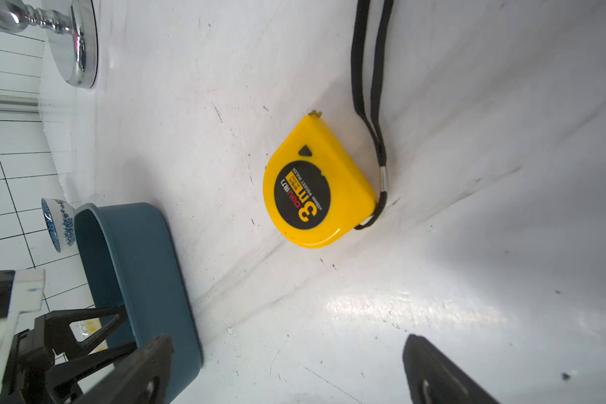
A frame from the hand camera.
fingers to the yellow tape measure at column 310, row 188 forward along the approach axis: 56 millimeters
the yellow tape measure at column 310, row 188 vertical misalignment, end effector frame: Up: 40 millimeters
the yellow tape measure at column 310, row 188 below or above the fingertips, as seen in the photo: Above
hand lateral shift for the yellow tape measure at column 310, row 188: Right: 11 millimeters
